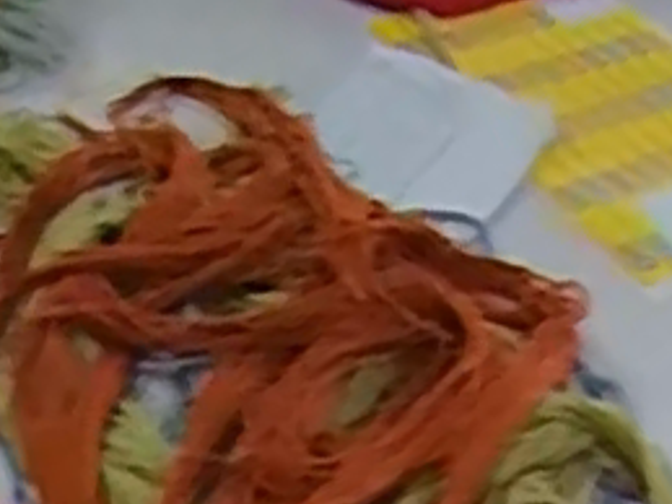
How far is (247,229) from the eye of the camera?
0.620m

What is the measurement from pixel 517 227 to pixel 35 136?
0.227 metres

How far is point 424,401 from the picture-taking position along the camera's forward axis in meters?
0.544

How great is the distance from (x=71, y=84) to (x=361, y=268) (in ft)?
0.812

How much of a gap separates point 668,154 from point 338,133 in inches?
6.71

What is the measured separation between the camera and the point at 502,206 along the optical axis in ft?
2.247

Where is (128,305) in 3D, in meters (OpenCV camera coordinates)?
(-0.081, 0.020, 0.590)

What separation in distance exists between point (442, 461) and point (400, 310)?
2.85 inches

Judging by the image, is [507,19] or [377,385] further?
[507,19]

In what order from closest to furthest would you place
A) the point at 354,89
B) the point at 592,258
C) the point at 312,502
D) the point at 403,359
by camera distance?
1. the point at 312,502
2. the point at 403,359
3. the point at 592,258
4. the point at 354,89

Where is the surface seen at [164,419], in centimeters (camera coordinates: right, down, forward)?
(-6.2, 6.1, 55.5)

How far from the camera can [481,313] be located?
599 mm

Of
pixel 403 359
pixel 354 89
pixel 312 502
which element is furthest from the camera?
pixel 354 89

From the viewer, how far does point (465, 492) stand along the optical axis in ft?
1.713

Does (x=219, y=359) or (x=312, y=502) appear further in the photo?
(x=219, y=359)

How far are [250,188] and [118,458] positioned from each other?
145 mm

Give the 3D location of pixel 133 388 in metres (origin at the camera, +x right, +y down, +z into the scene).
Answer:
(-0.076, 0.051, 0.572)

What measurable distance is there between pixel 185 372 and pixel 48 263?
75 mm

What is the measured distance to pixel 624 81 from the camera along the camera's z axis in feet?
2.536

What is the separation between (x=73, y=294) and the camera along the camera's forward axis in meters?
0.587

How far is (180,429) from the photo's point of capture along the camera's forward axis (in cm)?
55.2

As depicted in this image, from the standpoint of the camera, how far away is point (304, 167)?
2.169 ft

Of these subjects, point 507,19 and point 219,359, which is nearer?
point 219,359
